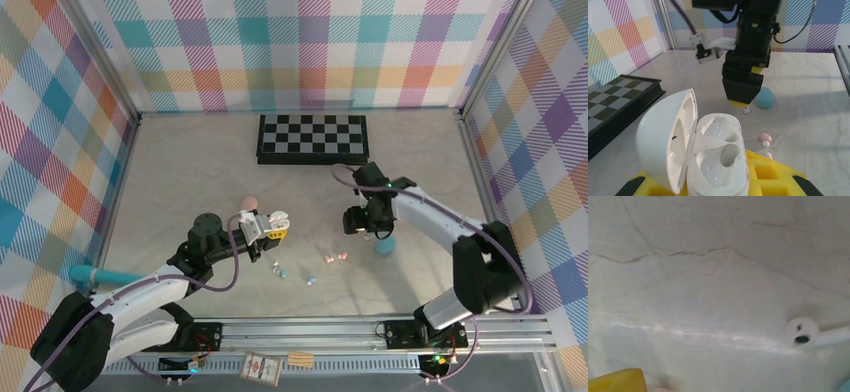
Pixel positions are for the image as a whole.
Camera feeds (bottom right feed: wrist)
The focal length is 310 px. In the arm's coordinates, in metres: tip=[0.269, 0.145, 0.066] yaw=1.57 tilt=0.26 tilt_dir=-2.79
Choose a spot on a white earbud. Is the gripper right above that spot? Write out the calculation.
White earbud: at (811, 332)
Spot straight below the gripper: (762, 317)
Error right in the picture ≈ 0.023 m
Error up in the picture ≈ -0.007 m
Picture right, in the arm's axes = (cos(yaw), sin(yaw)) = (cos(1.57), sin(1.57)) = (0.001, 1.000)
Picture up, in the arm's axes = (-sin(yaw), cos(yaw)) = (-1.000, 0.001)
Move = error right * picture right + error up * picture up = 0.023 * (0.001, 1.000) + (-0.007) * (-1.000, 0.001) = (0.007, 0.023) m
New position = tip + move = (0.269, 0.145) + (0.007, 0.023) = (0.276, 0.168) m
Length of the move = sqrt(0.007^2 + 0.023^2) = 0.024 m
Lined up (within 0.02 m)? 0.024 >= 0.02, so no
